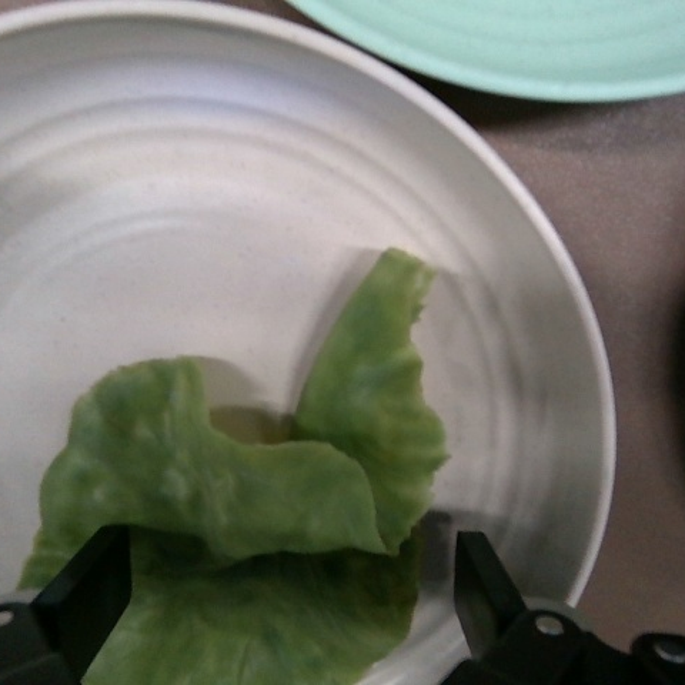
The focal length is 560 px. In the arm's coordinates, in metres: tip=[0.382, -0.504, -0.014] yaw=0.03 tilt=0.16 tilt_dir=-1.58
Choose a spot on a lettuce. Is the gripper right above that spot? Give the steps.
Lettuce: pixel (251, 528)
Going straight down, the gripper lands at: (293, 557)
Gap right in the image ≈ -0.005 m
Gap up in the image ≈ 0.032 m
Image right, in the arm's axes = (cos(yaw), sin(yaw)) = (cos(0.03), sin(0.03)) = (1.000, 0.030)
Image up, in the arm's axes = (-sin(yaw), cos(yaw)) = (-0.030, 1.000)
Move = gap right × image right + gap up × image up = -0.005 × (1.000, 0.030) + 0.032 × (-0.030, 1.000) = (-0.006, 0.032) m
New position = tip + move = (0.382, -0.504) + (-0.006, 0.032) = (0.376, -0.472) m
Length of the move = √((-0.006)² + 0.032²) = 0.033 m
Lined up (within 0.02 m)? 0.033 ≥ 0.02, so no
